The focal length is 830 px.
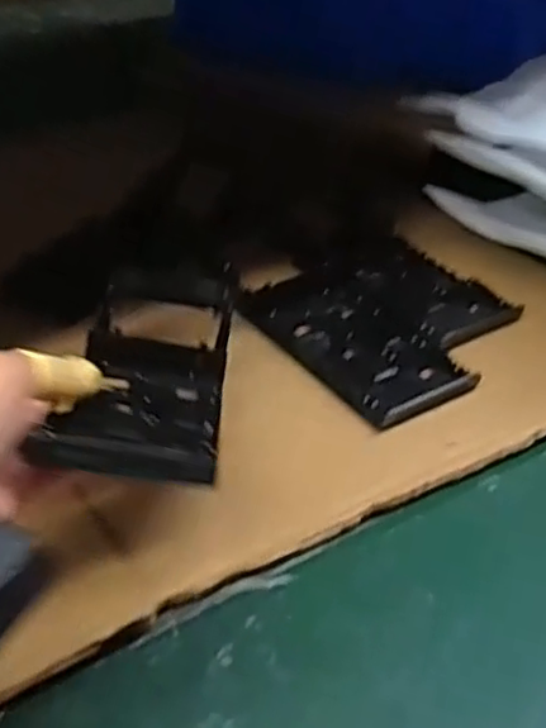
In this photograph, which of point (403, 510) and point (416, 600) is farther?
point (403, 510)

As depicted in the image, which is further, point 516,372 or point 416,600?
point 516,372

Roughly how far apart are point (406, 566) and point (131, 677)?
138 mm

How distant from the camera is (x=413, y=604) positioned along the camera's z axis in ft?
1.263

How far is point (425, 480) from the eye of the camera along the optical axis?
0.436m

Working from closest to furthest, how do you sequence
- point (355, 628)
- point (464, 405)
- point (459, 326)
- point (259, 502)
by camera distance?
point (355, 628)
point (259, 502)
point (464, 405)
point (459, 326)

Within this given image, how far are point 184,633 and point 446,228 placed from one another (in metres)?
0.387

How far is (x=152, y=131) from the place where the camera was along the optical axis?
0.733 m

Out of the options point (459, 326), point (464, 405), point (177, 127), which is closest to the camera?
point (464, 405)

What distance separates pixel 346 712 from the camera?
346 mm

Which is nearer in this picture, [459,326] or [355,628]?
[355,628]

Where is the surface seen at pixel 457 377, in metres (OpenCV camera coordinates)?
(0.110, 0.008, 0.495)

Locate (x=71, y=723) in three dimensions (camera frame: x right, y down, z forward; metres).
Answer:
(-0.082, 0.147, 0.339)

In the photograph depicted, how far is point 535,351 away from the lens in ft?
1.708

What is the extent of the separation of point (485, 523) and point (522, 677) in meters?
0.089

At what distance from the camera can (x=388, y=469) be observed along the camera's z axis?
1.444ft

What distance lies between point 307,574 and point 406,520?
6.1cm

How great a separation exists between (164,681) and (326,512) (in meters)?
0.114

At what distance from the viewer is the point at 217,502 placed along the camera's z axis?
0.418 meters

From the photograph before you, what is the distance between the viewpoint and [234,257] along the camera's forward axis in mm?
607

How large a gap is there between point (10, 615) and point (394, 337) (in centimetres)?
33.4

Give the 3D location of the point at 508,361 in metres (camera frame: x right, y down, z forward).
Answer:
(0.144, -0.001, 0.510)

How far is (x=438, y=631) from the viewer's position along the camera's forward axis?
1.226ft
